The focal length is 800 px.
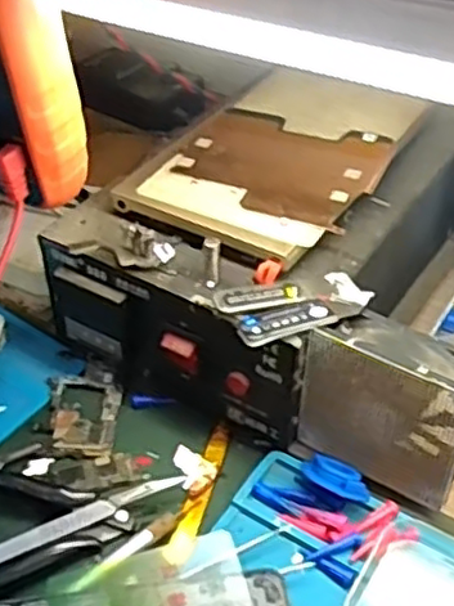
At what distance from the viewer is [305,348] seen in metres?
0.378

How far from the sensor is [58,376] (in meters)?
0.474

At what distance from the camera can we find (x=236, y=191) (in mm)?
430

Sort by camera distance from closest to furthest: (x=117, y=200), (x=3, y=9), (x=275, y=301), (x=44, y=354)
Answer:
(x=3, y=9), (x=275, y=301), (x=117, y=200), (x=44, y=354)

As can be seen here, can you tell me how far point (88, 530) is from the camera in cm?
39.1

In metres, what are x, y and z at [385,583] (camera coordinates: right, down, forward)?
(0.071, 0.127, 0.365)

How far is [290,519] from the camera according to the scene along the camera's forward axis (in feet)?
1.284

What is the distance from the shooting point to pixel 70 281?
1.428 ft

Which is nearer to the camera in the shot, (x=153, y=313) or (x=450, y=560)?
(x=450, y=560)

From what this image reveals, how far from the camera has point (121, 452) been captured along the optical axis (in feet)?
1.412

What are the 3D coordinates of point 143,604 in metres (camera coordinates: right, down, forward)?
(-0.037, 0.133, 0.354)

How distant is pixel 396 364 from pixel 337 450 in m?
0.075

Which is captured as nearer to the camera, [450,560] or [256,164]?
[450,560]

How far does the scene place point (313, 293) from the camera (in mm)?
393

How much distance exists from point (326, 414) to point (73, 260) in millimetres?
157

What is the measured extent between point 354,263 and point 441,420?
0.316 ft

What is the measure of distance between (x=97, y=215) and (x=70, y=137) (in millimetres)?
99

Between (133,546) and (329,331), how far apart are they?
0.139 metres

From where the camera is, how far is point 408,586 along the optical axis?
1.198 feet

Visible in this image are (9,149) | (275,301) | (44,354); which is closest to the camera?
(9,149)

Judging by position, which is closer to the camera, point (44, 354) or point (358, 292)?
point (358, 292)

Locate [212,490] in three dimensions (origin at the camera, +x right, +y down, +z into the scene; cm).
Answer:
(-0.7, 9.6, 41.0)

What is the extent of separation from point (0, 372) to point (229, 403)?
0.146 meters
